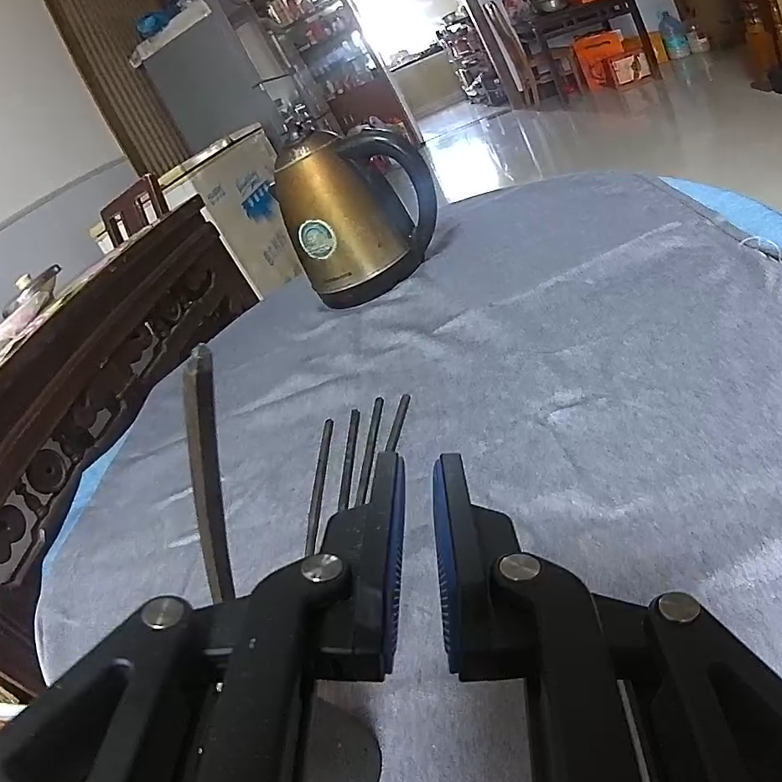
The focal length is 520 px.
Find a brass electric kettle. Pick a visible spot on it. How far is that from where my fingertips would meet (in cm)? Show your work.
Where the fingertips would meet: at (414, 473), depth: about 12.9 cm
Brass electric kettle: at (358, 242), depth: about 61.5 cm
Forward = object depth - fingertip depth = 61.5 - 12.9 = 48.6 cm
Right of the fingertips: about -6.4 cm
Down from the fingertips: about -14.4 cm
Total distance = sqrt(forward^2 + right^2 + down^2) = sqrt(48.6^2 + (-6.4)^2 + (-14.4)^2) = 51.1 cm
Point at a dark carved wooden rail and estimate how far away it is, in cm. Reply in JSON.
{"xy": [64, 385], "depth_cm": 60.6}
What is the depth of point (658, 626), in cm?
6.1
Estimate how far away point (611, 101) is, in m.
3.267
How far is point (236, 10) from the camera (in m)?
2.704
